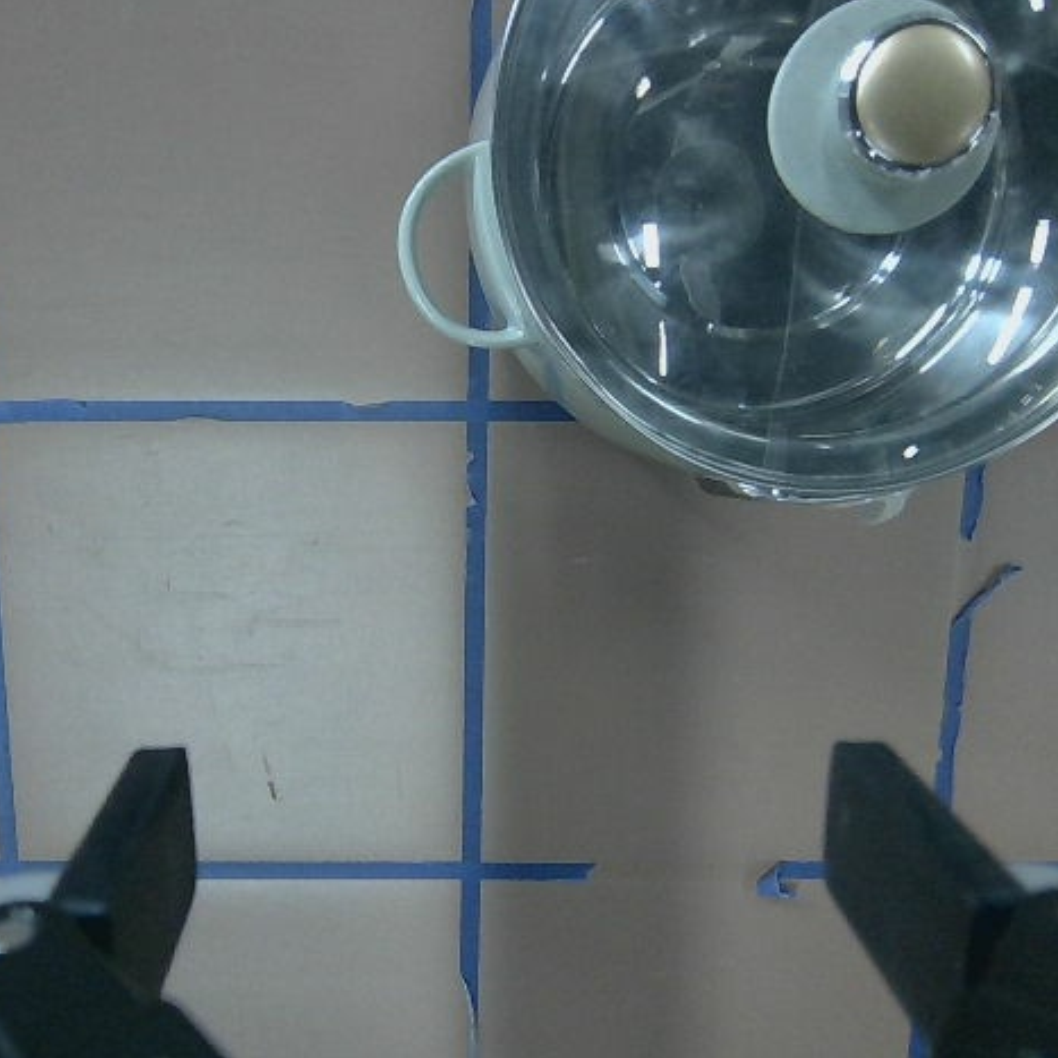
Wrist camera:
**Question:** Rotating the picture 90 degrees counterclockwise, which would sit farther right, the brass knob or the lid?
**Answer:** the lid

**Question:** If the brass knob is ranked as more distant from the camera than the lid, is that ranking wrong or correct?
**Answer:** wrong

**Question:** Taking image rows numbered from the bottom, is the row of the brass knob minus the row of the lid positive or negative?
**Answer:** positive

